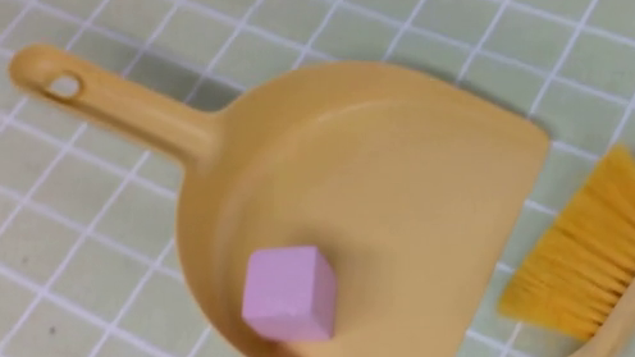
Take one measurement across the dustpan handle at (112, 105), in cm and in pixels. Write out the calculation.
Real span ≈ 2.6 cm
Opposite edges: (103, 126), (124, 79)
Span in pixels = sqrt((124 - 103)^2 + (126 - 79)^2) = 51 px
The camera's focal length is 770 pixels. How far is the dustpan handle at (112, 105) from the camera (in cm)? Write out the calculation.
Distance = focal length * real span / span in pixels = 770 * 2.6 / 51 = 39.3 cm
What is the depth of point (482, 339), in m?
0.39
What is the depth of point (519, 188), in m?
0.42
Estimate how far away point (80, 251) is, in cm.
43.1
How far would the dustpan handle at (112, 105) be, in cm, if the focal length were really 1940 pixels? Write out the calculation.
Distance = focal length * real span / span in pixels = 1940 * 2.6 / 51 = 98.9 cm
